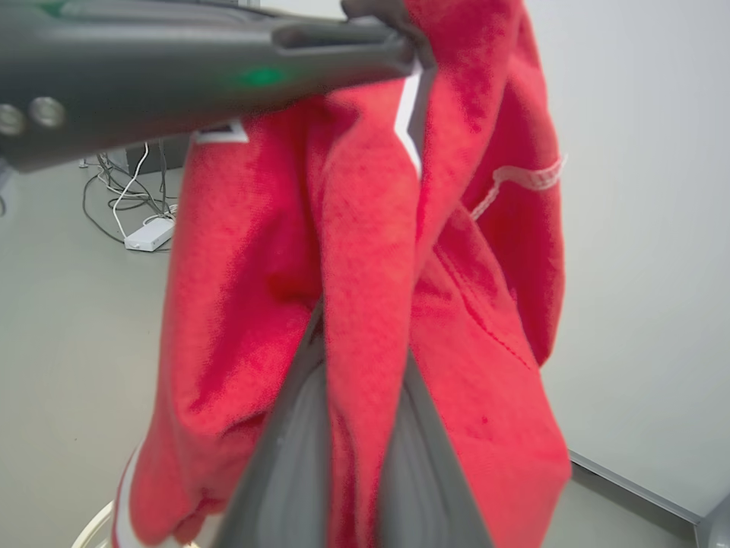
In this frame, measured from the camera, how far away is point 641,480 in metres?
0.570

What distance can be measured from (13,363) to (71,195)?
96.3 centimetres

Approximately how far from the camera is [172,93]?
0.059 m

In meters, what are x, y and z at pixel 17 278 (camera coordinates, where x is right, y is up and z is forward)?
(-0.903, -0.013, 0.914)

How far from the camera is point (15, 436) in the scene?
569 millimetres

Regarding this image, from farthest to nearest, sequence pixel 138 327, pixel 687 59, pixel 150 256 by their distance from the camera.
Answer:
pixel 150 256
pixel 138 327
pixel 687 59

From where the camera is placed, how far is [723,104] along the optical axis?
0.380m

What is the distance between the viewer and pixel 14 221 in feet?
3.802

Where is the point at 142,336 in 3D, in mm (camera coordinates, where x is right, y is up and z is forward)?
(-495, -138, 809)

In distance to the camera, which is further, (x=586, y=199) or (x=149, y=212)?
(x=149, y=212)

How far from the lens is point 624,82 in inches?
16.50

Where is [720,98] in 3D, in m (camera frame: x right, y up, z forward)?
(0.377, 0.186, 0.379)

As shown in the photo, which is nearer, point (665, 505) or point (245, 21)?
point (245, 21)

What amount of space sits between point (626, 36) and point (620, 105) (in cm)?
7.3

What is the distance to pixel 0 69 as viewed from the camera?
0.161 feet

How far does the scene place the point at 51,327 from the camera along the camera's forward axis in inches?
31.06

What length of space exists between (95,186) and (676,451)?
1.937 metres

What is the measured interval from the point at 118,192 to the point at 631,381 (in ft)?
5.642

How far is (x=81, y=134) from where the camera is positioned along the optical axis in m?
0.058

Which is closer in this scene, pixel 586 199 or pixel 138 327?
pixel 586 199

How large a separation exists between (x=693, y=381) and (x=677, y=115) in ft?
1.123

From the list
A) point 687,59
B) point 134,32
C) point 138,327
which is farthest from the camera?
point 138,327

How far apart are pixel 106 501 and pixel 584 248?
2.486 ft
